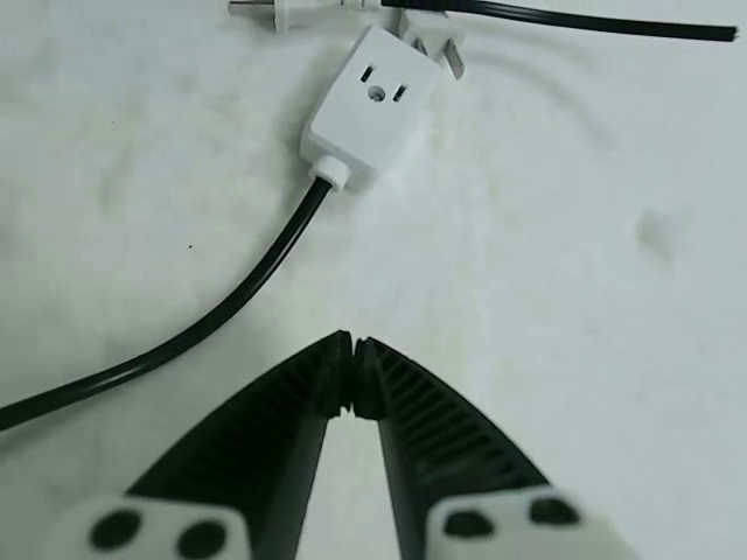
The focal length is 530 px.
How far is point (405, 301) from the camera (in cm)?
17.0
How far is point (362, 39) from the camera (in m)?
0.169
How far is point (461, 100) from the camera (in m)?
0.196
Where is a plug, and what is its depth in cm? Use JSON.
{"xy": [367, 116], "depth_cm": 16.2}
